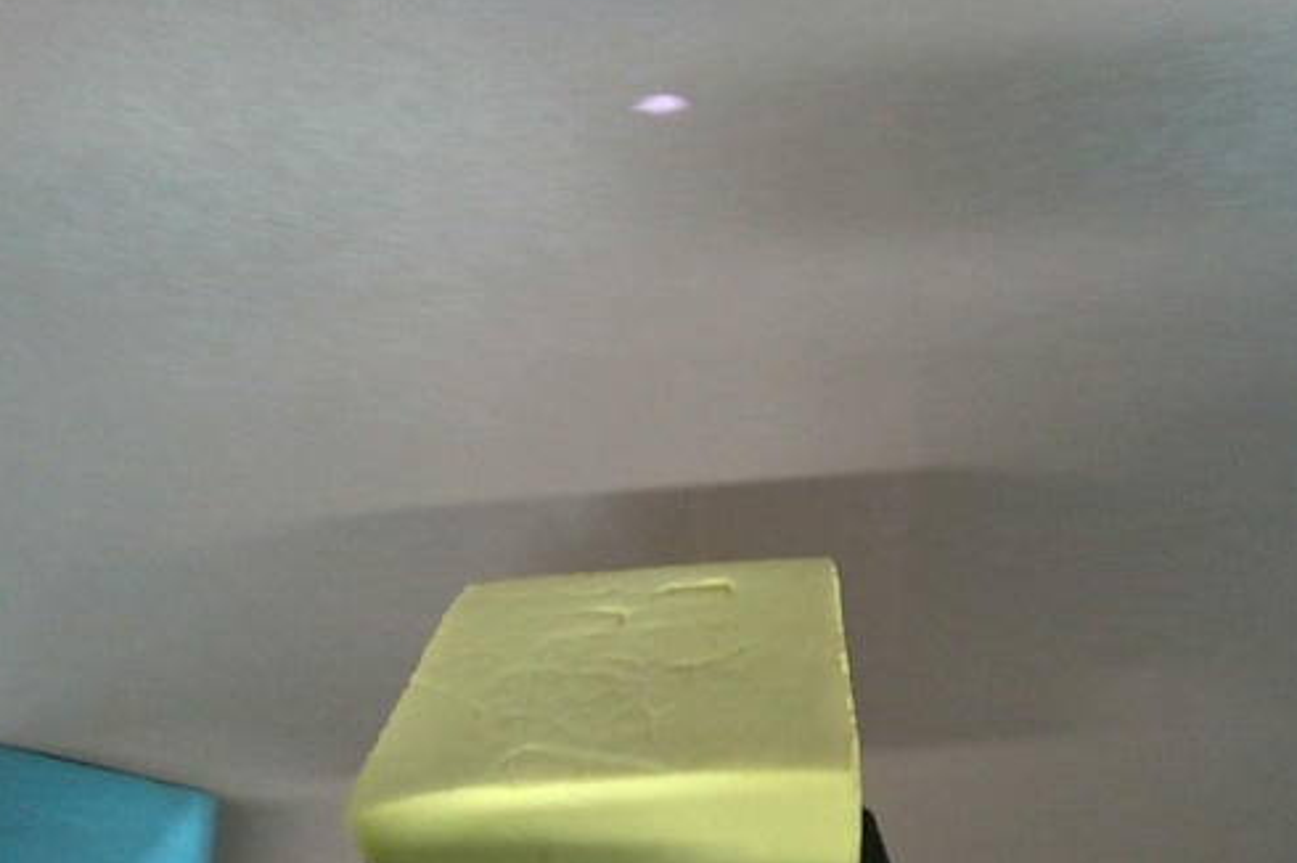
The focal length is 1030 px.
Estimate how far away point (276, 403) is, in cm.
22.6
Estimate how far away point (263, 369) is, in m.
0.223
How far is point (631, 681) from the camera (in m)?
0.142
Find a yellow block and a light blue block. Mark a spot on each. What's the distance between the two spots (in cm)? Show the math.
Yellow block: pixel (610, 779), depth ≈ 12.2 cm
Light blue block: pixel (17, 851), depth ≈ 22.7 cm
Gap in the image plane ≈ 14.9 cm
Depth gap = 22.7 - 12.2 = 10.5 cm
Distance = sqrt(gap in the image plane^2 + depth gap^2) = sqrt(14.9^2 + 10.5^2) = 18.2 cm
